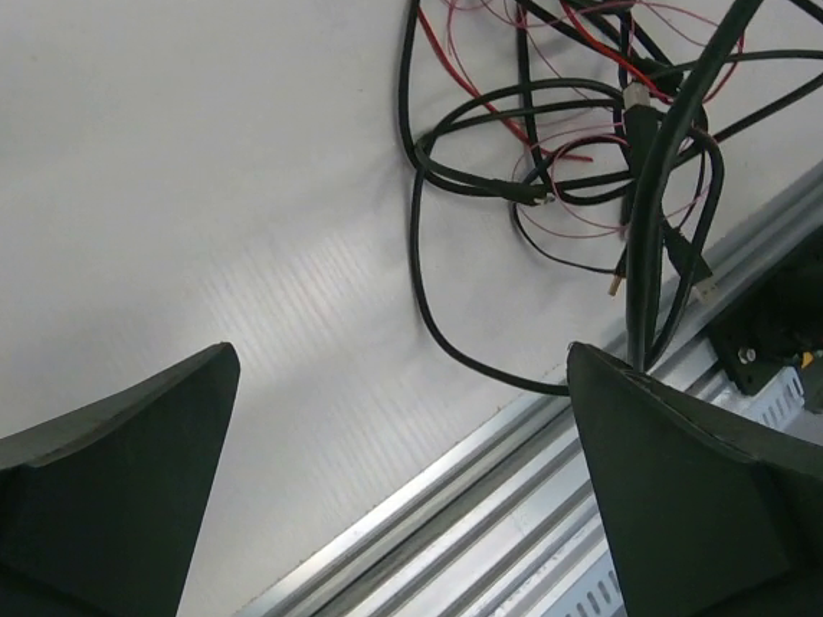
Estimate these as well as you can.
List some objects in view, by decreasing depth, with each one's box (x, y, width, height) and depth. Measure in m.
- black cable: [403, 78, 217, 128], 0.353 m
- black cable: [407, 165, 161, 232], 0.353 m

